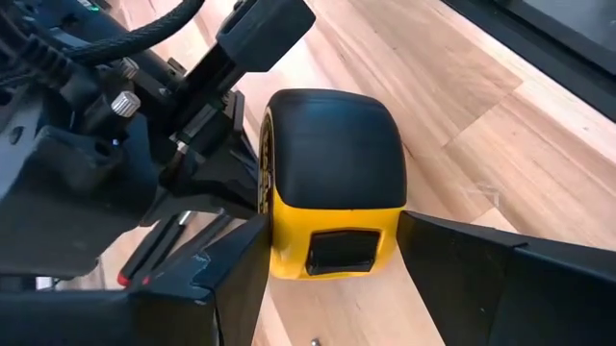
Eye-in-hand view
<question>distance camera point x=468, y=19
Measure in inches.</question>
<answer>about 6.3 inches</answer>
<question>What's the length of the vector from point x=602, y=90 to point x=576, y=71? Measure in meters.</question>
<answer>about 0.013 meters</answer>
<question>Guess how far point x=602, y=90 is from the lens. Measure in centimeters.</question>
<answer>about 12.3 centimeters</answer>
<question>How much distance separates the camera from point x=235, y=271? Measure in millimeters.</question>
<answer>about 68 millimeters</answer>
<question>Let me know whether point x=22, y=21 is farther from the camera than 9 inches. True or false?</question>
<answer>false</answer>
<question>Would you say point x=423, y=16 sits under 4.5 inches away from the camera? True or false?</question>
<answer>false</answer>
